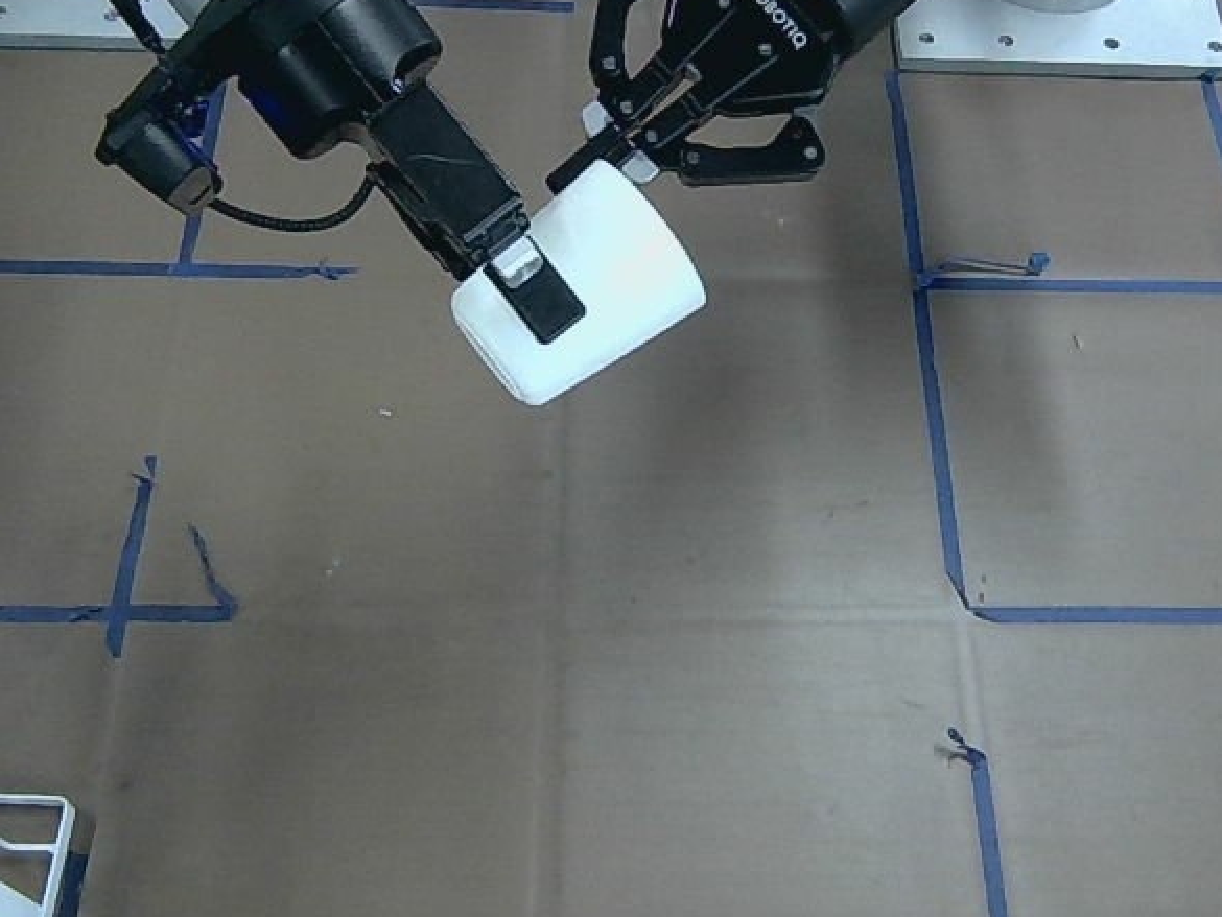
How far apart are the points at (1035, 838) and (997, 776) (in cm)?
3.8
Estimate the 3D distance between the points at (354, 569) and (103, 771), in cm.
17.4
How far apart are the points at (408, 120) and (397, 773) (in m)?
0.42
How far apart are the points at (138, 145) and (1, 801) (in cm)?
43.1
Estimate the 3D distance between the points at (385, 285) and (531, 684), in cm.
29.3
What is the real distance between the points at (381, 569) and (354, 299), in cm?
19.3
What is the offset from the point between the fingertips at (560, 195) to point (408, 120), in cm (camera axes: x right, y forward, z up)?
-4.8, -8.5, 1.5
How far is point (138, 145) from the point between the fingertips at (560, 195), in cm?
16.5
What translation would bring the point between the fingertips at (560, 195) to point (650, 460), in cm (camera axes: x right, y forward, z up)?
3.3, 30.6, -12.3
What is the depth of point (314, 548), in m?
0.86
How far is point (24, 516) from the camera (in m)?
0.87
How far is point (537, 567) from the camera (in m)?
0.87
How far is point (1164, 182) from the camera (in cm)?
103.6
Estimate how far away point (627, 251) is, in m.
0.57
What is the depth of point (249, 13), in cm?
54.2
